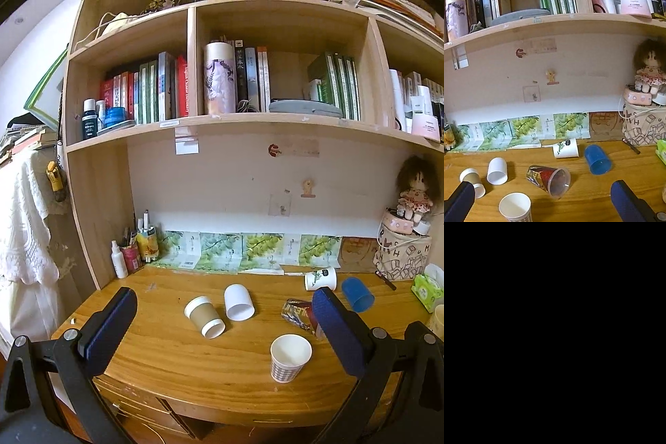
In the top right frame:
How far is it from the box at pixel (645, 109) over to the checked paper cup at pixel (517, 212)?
Around 535 millimetres.
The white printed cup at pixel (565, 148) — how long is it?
Around 86 millimetres, longest side.
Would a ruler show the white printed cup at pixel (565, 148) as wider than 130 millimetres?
no
